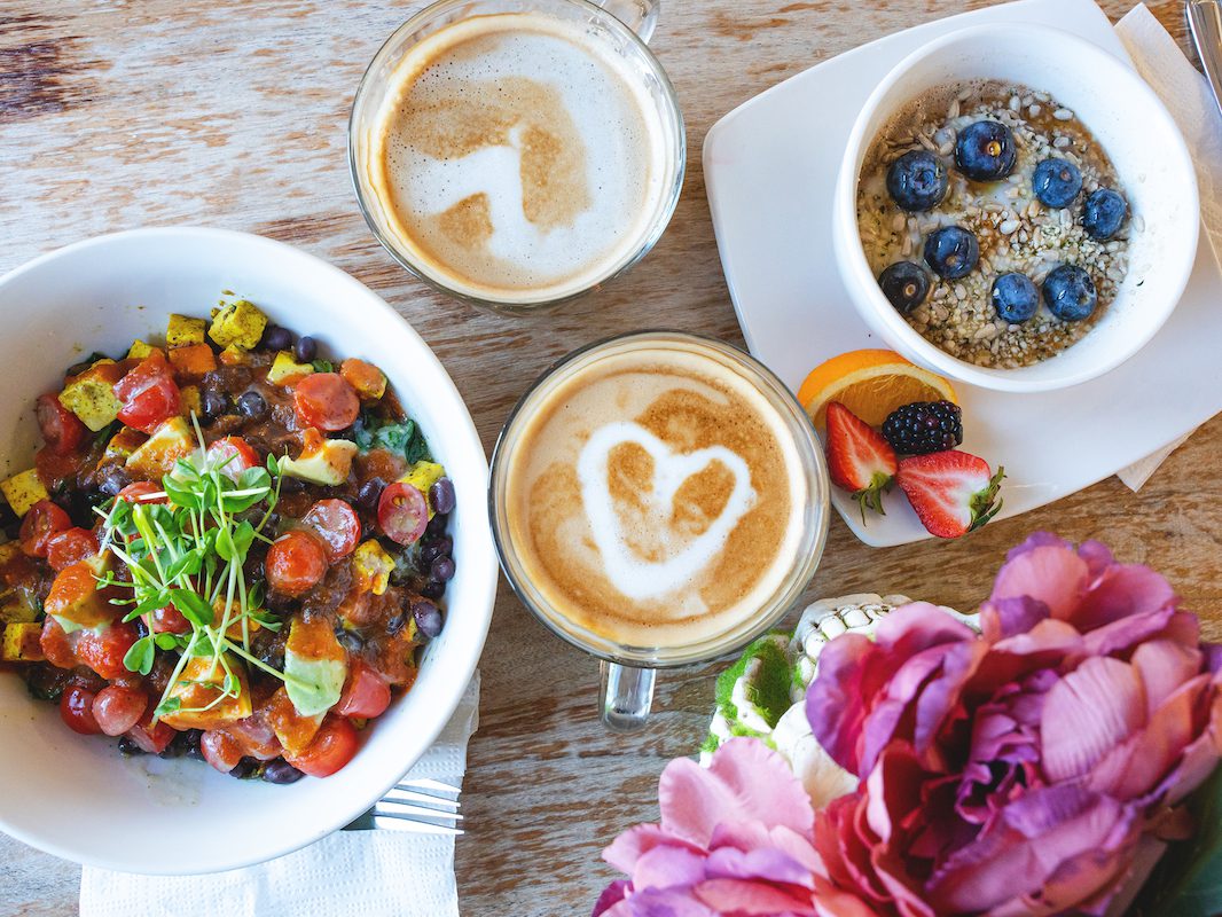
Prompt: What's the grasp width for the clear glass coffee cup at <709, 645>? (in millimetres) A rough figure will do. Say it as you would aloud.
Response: One hundred five millimetres

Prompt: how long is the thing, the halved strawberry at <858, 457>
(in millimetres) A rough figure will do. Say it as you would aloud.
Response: Thirty-eight millimetres

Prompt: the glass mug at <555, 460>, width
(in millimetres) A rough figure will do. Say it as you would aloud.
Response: One hundred six millimetres

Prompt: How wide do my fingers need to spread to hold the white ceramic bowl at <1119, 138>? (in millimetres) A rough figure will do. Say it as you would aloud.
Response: One hundred seventeen millimetres

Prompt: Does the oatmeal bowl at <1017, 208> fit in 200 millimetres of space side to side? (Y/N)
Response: Y

